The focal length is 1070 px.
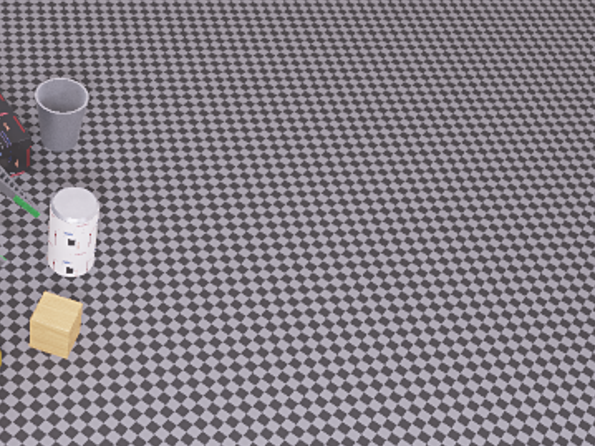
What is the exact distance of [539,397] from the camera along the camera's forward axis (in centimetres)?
150.6

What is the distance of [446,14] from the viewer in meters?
2.071

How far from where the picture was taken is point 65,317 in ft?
4.419

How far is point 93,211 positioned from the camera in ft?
4.590

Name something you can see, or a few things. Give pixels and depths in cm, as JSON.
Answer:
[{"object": "block", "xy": [55, 324], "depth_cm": 133.7}, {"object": "cup", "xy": [60, 126], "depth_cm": 157.7}]
